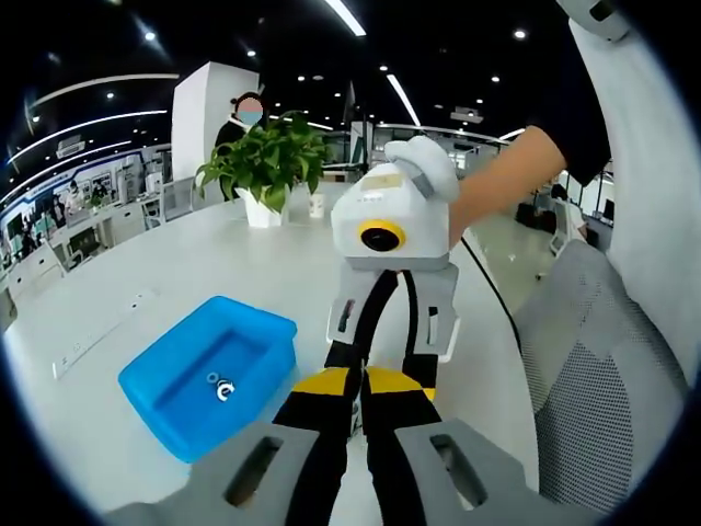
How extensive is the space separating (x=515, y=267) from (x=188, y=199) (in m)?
3.860

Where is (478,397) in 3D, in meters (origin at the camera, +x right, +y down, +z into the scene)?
(0.124, 0.134, 0.181)

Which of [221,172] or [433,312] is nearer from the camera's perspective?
[433,312]

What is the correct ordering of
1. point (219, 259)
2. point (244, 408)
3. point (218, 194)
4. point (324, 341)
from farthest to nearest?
1. point (218, 194)
2. point (219, 259)
3. point (324, 341)
4. point (244, 408)

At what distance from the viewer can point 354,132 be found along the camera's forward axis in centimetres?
181.7

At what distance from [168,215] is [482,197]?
102.37 inches

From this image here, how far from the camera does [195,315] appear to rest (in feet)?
0.680

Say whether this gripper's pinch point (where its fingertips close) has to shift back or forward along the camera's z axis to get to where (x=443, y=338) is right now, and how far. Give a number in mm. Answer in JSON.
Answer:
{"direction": "forward", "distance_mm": 21}

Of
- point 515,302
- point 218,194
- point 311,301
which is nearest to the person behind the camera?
point 311,301

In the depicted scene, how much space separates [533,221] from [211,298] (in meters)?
5.629

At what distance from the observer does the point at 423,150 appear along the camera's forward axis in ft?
0.404

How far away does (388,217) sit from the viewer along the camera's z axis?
12.0cm

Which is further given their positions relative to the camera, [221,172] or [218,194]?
[218,194]

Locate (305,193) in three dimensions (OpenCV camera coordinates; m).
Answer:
(-0.281, -0.400, 1.244)

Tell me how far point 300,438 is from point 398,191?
0.385ft

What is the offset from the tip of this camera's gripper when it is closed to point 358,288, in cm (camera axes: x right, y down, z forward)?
(-0.1, -4.0, 6.0)

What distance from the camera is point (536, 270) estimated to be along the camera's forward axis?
2.308m

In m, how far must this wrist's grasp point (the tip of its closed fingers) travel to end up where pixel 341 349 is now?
0.046

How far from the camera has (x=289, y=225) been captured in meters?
0.681

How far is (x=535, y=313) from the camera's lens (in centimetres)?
25.6

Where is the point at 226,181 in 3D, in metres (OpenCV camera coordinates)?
(-0.355, -0.229, 0.539)

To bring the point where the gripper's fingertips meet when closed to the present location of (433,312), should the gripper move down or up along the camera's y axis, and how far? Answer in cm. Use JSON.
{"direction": "up", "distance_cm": 2.6}

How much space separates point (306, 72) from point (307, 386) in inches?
175.64

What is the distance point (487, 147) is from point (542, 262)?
147.20 inches

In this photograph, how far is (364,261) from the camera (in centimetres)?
16.0

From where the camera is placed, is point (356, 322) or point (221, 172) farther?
point (221, 172)

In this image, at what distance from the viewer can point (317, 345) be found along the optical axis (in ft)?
0.833
